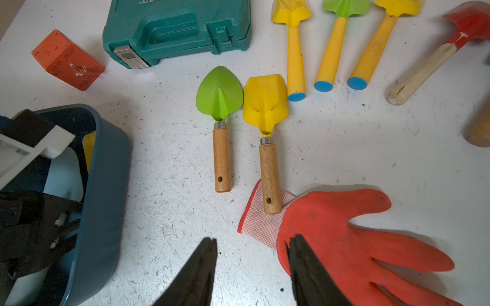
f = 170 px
Operator: Would the wooden handle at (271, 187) have a smaller row number than the yellow shovel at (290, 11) in an image array where row 0 is the top?
Robot: no
Operator: If the picture were mirrored top-to-bottom, would the yellow shovel then sit nearer the top edge than the red glove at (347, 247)?
Robot: no
Operator: Which direction, left or right in the image, do you nudge the red glove to move it farther from the wooden handle?
Robot: right
Operator: To push the red glove closer to the wooden handle, which way in the camera image should the gripper shove it, left or right?
Robot: left
